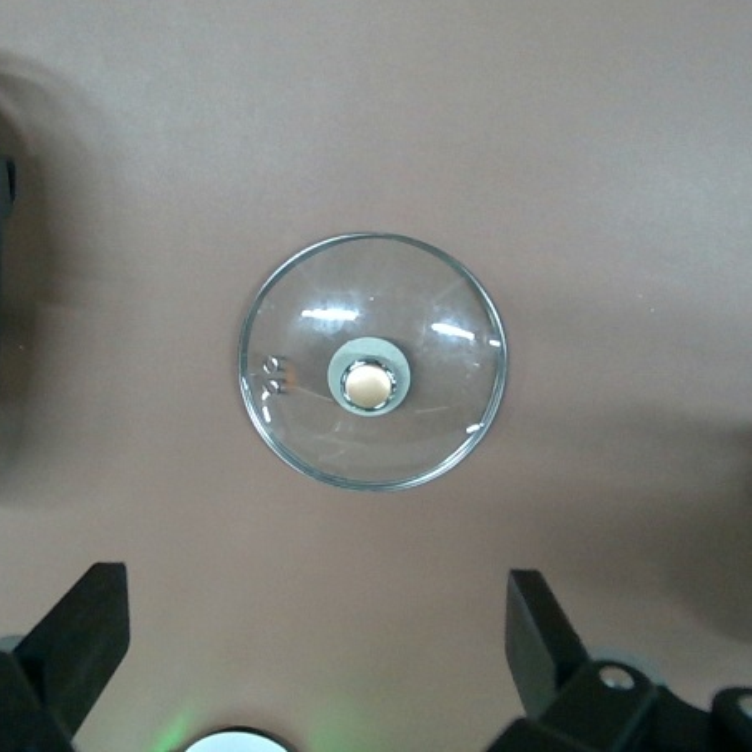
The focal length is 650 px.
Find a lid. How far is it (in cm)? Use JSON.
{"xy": [371, 304], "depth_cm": 57.4}
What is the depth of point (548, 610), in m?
0.130
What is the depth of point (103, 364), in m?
0.596
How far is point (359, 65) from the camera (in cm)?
52.7
